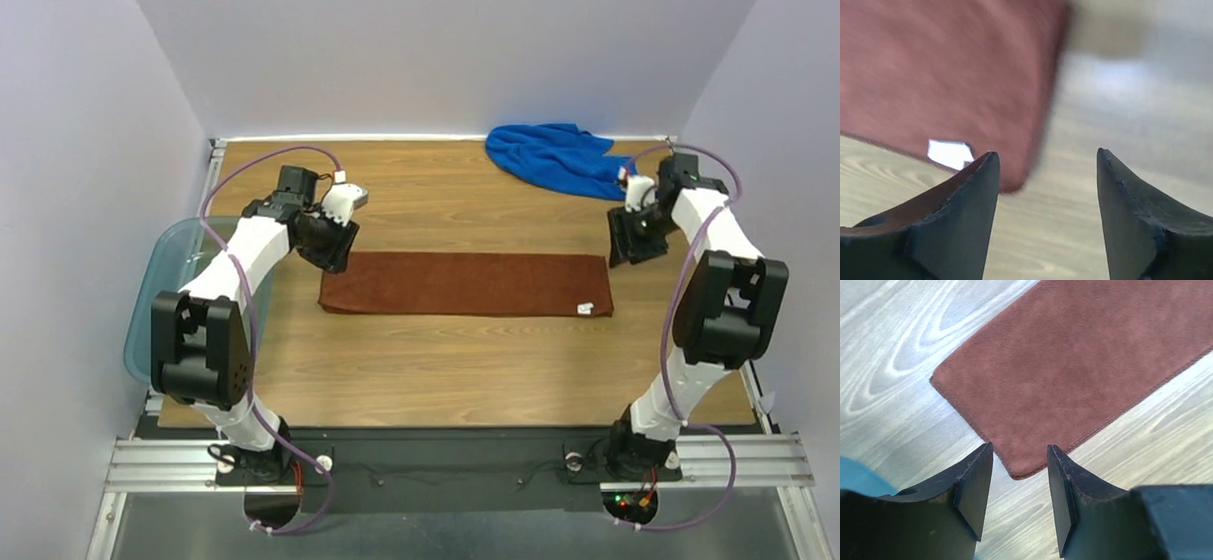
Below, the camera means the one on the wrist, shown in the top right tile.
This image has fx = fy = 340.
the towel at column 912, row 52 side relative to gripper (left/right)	Left.
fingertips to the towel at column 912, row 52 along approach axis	0.08 meters.
